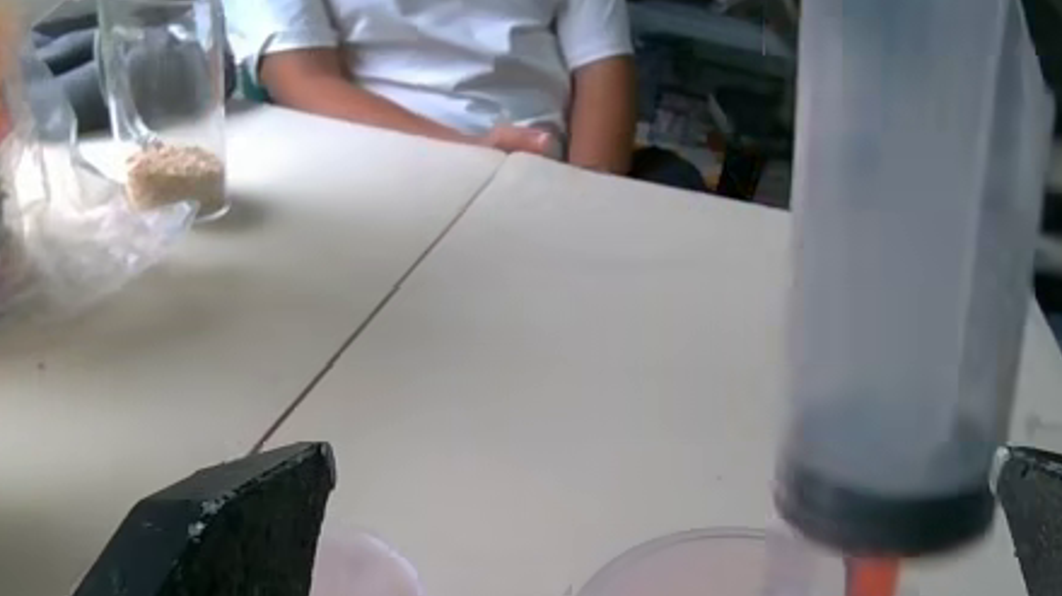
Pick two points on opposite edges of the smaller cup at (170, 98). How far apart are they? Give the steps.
Actual size ≈ 6.1 cm
Edge pixels: (107, 98), (225, 98)
Apparent size = 225 − 107 = 118 px
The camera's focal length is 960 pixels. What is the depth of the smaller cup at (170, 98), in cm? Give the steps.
Distance = focal length × actual size / apparent size = 960 × 6.1 / 118 = 49.6 cm
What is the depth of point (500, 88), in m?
0.973
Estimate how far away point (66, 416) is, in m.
0.384
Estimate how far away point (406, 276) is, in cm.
52.9
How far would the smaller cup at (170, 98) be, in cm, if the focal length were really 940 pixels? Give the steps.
Distance = focal length × actual size / apparent size = 940 × 6.1 / 118 = 48.6 cm
